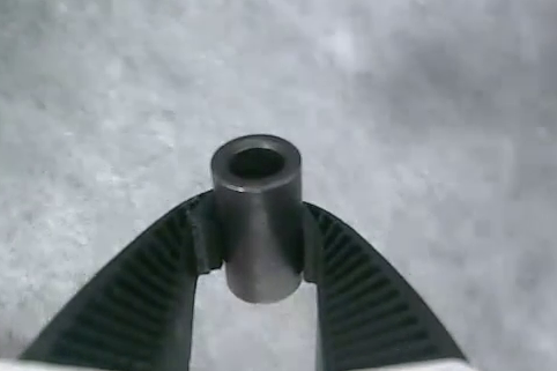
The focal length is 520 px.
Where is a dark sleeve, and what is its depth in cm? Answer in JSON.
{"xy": [257, 220], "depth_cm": 11.3}
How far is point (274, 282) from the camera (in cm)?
12.3
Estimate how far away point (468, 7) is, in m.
0.18
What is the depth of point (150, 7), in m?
0.18
